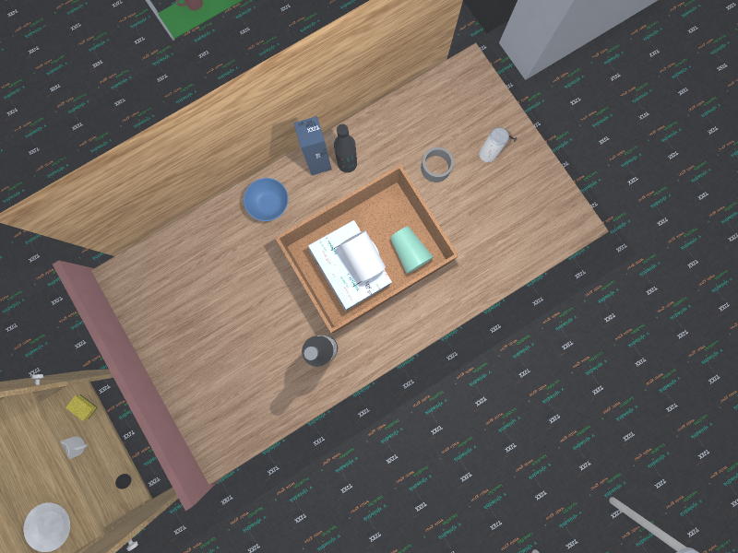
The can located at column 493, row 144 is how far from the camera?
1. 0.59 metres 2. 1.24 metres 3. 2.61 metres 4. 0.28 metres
2
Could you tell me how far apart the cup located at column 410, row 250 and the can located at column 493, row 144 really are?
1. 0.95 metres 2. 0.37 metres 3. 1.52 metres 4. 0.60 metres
2
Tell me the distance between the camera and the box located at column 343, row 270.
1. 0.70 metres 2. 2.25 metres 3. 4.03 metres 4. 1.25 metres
4
